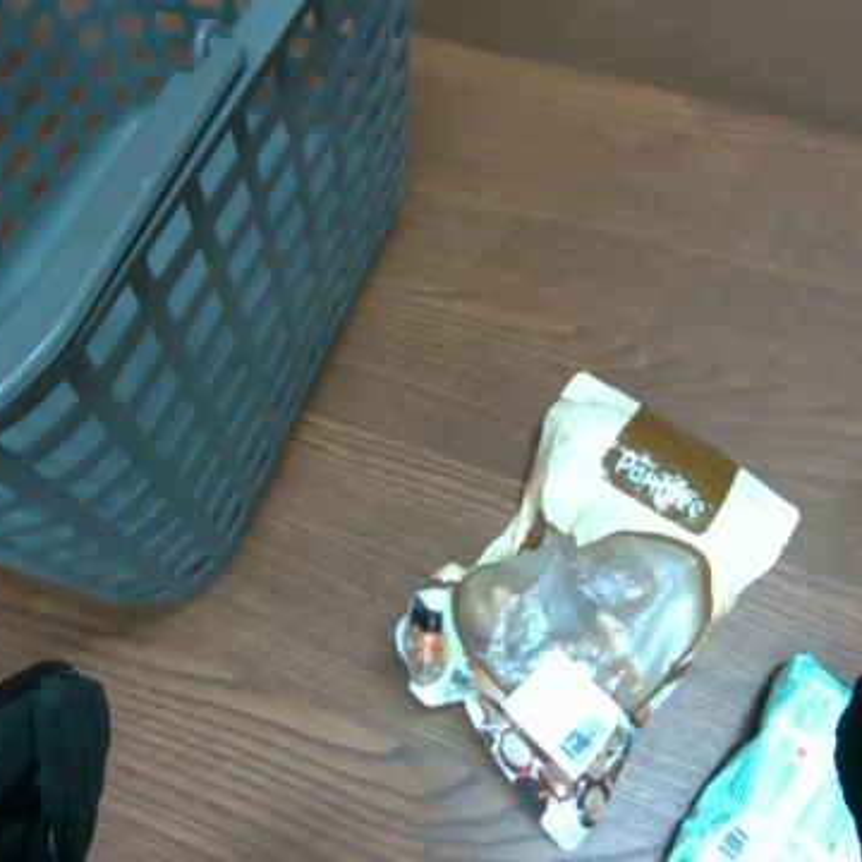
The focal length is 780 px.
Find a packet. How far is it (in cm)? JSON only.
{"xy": [549, 635], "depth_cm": 38.7}
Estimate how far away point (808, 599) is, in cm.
43.3
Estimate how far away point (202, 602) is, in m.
0.437
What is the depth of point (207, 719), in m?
0.407
